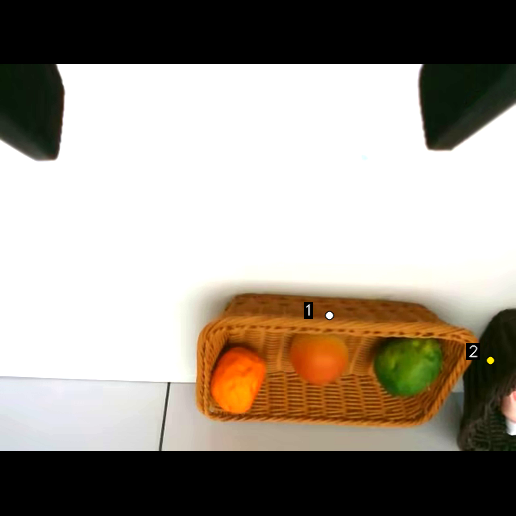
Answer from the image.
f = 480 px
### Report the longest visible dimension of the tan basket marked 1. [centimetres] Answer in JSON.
{"answer_cm": 30.1}

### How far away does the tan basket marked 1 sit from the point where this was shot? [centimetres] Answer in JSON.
{"answer_cm": 52.1}

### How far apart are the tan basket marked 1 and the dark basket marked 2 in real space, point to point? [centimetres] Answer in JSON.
{"answer_cm": 21.1}

